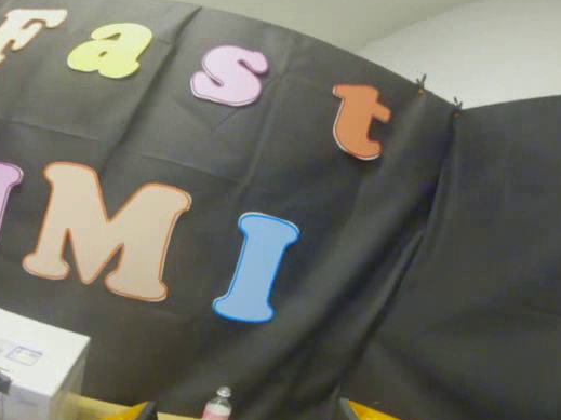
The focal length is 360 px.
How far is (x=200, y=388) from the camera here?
0.758 metres

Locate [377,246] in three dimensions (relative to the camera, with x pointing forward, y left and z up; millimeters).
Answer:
(864, -252, -101)

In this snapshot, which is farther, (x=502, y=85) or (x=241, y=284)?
(x=502, y=85)

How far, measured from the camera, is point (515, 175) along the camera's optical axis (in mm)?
683

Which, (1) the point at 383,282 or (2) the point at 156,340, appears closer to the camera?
(2) the point at 156,340

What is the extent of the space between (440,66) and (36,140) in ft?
4.961

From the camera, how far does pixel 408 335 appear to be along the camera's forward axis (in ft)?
2.576

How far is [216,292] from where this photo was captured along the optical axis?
78.7 cm

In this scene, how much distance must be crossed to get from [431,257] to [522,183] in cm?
32.5

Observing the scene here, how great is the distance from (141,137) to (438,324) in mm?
872

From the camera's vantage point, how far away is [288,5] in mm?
1678

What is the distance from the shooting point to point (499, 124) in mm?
764

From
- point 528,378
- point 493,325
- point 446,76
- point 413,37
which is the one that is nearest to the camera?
point 528,378

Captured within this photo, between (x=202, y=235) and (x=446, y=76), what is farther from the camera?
(x=446, y=76)

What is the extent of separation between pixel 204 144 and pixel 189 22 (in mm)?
458

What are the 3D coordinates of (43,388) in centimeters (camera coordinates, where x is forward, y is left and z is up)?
(32.5, 32.0, -26.3)

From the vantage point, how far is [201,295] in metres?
0.775

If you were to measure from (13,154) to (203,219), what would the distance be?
53.4cm

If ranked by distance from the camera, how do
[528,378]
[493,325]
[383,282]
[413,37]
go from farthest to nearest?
1. [413,37]
2. [383,282]
3. [493,325]
4. [528,378]

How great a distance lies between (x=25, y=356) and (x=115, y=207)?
1.426ft

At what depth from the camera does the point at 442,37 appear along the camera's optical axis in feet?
4.378

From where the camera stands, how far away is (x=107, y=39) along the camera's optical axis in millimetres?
770

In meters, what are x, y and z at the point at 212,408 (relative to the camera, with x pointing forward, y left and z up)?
(0.638, 0.145, -0.497)
